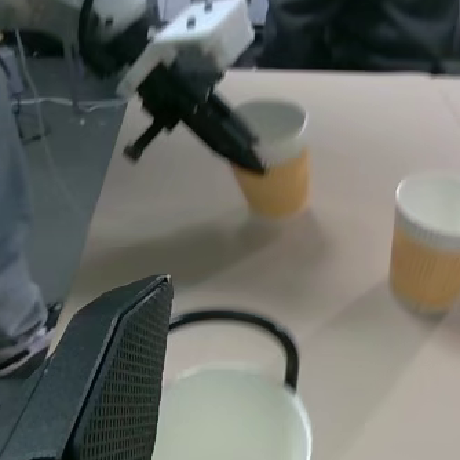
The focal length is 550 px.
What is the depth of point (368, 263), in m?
0.441
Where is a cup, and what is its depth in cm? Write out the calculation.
Location: (449, 214)
Opposite edges: (441, 311), (452, 175)
Apparent size = √((452 - 441)² + (311 - 175)²) = 136 px
Physical size ≈ 10.1 cm
Depth = focal length · physical size / apparent size = 550 · 10.1 / 136 = 40.8 cm
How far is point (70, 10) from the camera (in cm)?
34.0
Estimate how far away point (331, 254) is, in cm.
44.7
